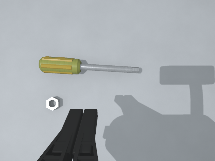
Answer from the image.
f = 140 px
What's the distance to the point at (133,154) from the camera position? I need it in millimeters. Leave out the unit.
195
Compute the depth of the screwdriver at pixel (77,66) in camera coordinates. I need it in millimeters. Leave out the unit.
185
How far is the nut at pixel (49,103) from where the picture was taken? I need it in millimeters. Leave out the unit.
196
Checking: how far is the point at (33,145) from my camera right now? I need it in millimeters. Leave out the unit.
195
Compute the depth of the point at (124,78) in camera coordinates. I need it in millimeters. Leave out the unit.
206
